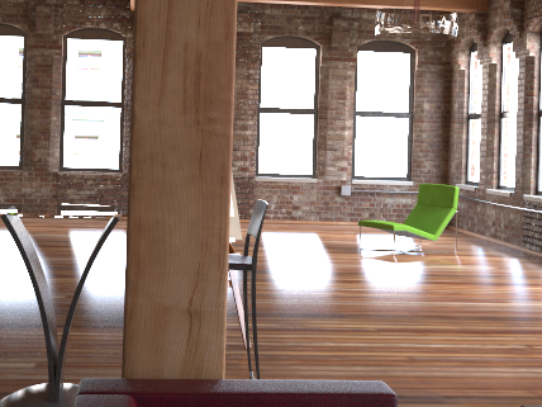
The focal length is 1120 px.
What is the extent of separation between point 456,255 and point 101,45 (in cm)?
668

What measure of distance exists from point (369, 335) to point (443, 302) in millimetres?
1822

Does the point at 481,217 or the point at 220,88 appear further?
the point at 481,217

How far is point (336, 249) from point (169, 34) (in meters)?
10.2

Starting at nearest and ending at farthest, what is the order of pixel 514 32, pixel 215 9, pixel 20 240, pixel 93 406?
pixel 93 406 < pixel 215 9 < pixel 20 240 < pixel 514 32

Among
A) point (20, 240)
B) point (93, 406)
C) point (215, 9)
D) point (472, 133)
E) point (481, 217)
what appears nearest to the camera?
point (93, 406)

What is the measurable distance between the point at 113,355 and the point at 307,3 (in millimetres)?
9385

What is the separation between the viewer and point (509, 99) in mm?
15012

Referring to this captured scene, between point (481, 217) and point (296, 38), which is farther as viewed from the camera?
point (296, 38)

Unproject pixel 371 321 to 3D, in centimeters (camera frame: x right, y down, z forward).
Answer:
(72, 83, 806)

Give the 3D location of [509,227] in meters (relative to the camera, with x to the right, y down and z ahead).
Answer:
(3.05, 0.30, 14.40)

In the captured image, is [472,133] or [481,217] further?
[472,133]

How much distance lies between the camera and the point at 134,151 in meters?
3.18

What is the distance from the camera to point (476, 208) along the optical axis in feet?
51.8

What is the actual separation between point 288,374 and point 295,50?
11.4 m

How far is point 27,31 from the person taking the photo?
16.4 meters

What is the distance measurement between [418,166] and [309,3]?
3.54m

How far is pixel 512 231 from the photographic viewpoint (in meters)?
14.3

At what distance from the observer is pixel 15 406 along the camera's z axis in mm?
5089

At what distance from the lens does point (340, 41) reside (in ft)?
55.3

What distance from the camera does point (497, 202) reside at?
14.9 metres

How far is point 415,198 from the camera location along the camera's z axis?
1728 cm

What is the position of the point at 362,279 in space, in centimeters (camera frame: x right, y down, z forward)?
(85, 70, 1045)
